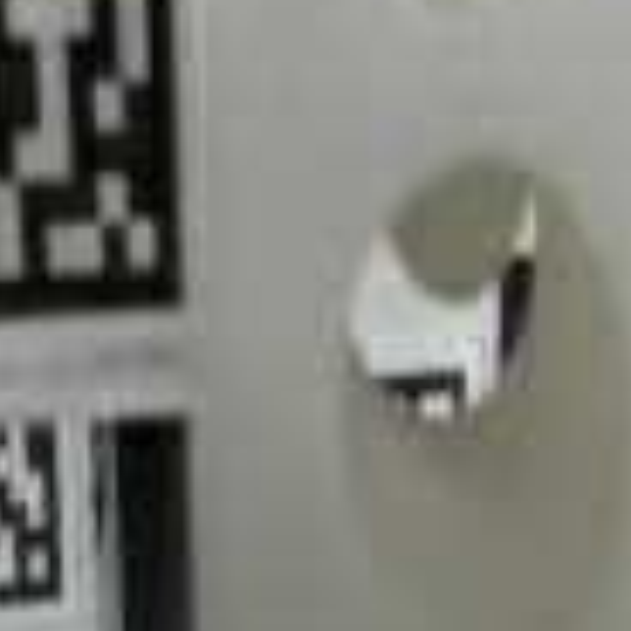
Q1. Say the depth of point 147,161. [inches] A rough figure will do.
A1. 4 in from the camera.

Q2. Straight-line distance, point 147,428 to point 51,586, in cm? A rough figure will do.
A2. Around 3 cm.

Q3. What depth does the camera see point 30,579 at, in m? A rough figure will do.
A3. It's roughly 0.18 m from the lens.

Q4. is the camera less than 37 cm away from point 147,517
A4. Yep.

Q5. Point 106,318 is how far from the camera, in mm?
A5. Depth: 106 mm.

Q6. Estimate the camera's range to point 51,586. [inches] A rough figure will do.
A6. It's roughly 7 in from the lens.

